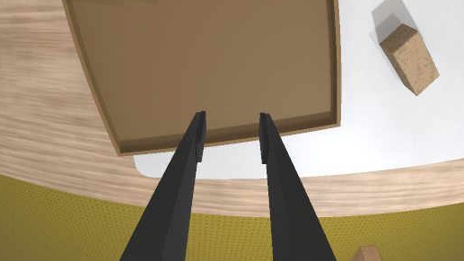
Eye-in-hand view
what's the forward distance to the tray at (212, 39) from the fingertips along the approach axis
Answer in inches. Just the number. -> 5.1
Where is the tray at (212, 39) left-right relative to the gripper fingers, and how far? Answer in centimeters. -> left 2.0
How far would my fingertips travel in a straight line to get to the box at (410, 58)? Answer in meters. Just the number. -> 0.195
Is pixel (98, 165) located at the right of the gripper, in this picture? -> No
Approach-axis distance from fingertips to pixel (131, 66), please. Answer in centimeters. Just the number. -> 12.7
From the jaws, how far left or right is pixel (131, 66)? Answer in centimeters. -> left 9.8
